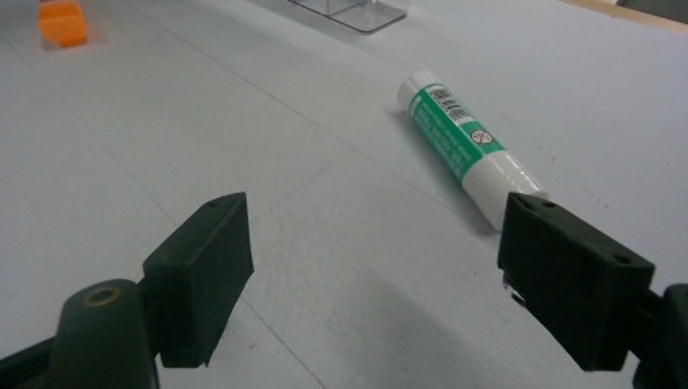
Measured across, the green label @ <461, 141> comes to 0.022 m.
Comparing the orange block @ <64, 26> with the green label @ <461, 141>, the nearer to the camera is the green label.
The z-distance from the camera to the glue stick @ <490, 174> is 0.150 m.
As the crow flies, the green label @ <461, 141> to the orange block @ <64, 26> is 0.277 m.
